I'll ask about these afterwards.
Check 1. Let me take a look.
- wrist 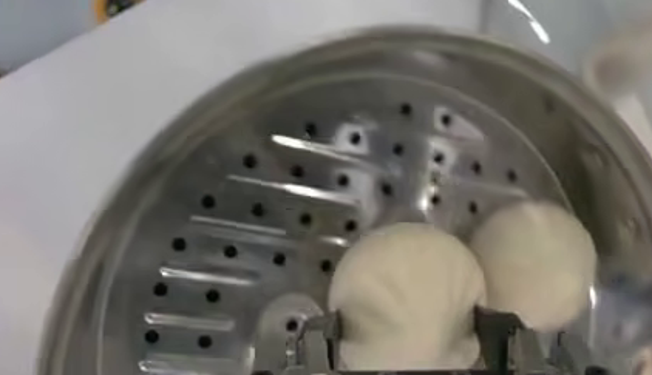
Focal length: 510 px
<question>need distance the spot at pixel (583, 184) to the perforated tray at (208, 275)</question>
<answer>21.2 cm</answer>
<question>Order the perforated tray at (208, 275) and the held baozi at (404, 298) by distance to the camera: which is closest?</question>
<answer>the held baozi</answer>
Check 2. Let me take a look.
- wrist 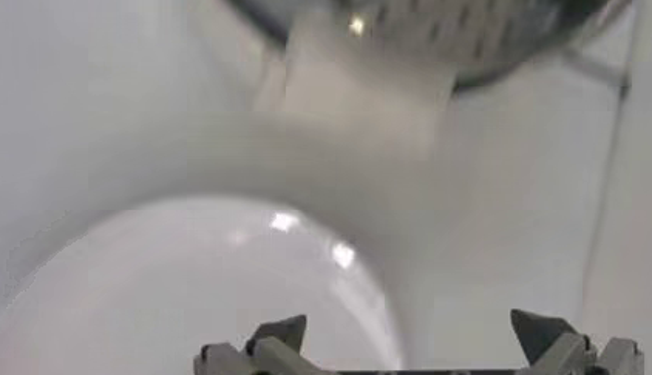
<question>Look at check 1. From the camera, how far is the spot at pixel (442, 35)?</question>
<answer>20.6 cm</answer>
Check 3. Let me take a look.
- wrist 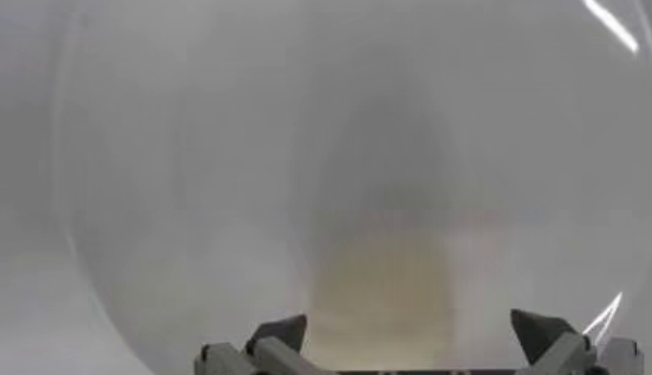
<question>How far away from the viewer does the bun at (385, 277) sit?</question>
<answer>27.7 cm</answer>
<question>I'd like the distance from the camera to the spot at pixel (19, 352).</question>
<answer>26.5 cm</answer>
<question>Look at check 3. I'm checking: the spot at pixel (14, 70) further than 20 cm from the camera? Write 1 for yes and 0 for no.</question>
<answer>1</answer>
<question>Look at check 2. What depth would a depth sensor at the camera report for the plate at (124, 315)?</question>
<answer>39.8 cm</answer>
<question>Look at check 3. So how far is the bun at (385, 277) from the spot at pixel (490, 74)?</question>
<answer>12.5 cm</answer>
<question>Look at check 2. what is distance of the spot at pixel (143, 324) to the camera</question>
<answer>40.2 cm</answer>
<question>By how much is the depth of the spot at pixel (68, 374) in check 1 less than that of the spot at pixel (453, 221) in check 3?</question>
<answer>7.8 cm</answer>
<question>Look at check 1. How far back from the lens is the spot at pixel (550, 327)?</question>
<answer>26.6 cm</answer>
